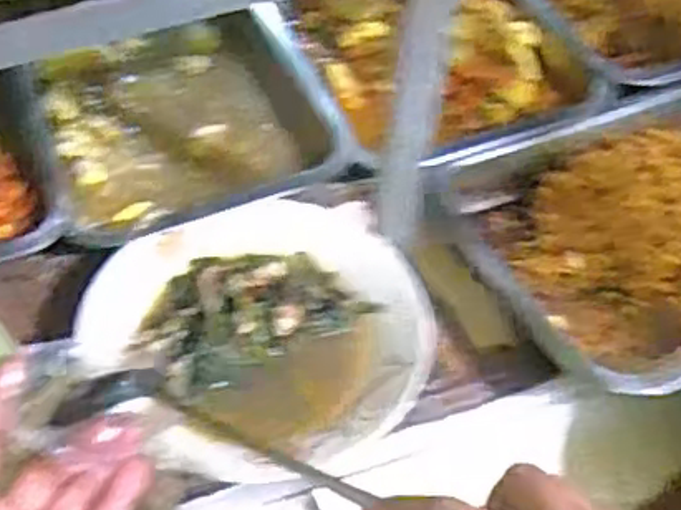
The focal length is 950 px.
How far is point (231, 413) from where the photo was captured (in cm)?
54.4

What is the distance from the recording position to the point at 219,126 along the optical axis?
69.4cm

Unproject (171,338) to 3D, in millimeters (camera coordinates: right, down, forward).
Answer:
(-102, 49, 554)

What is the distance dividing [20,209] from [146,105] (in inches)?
5.06

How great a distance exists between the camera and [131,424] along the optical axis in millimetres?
421

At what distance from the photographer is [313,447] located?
20.64 inches

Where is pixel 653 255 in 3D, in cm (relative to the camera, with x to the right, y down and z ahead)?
(19.2, 0.1, 62.9)

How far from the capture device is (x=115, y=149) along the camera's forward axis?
0.670 metres

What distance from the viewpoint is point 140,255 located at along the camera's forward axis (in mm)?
582

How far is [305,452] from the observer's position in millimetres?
522

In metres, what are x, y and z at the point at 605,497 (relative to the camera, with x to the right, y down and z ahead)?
(0.156, 0.147, 0.603)

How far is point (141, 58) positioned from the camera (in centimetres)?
74.9

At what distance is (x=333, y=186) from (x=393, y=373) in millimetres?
180

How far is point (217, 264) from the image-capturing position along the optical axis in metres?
0.597

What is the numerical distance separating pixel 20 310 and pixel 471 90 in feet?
1.171
